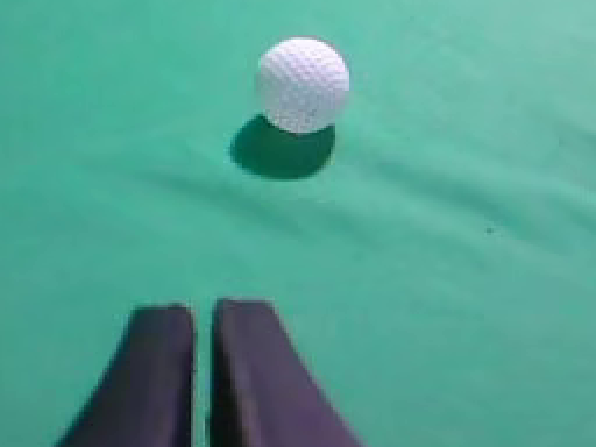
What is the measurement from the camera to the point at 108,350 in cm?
40.8

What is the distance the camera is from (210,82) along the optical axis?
511mm

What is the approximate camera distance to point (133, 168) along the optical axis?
0.471 meters

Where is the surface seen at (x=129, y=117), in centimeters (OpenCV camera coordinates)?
(-7.3, -4.6, 49.4)

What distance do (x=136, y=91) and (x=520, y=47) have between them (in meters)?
0.177

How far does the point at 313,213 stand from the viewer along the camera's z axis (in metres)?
0.456

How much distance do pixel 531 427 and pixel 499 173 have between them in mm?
117

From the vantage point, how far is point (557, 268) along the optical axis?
43.9 cm

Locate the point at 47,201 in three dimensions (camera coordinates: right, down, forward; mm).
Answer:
(-101, -8, 458)

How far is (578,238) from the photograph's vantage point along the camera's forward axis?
450 millimetres

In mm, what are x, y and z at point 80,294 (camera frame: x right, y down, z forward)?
(-81, 26, 425)

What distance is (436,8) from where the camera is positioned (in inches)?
21.71

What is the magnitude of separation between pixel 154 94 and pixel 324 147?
82mm

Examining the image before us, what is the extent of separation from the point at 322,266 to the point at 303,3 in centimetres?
16.9

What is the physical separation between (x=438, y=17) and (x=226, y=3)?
0.102 m

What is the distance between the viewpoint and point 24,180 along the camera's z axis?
1.528 ft

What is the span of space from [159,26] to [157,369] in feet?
1.489

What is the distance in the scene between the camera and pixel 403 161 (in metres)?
0.477
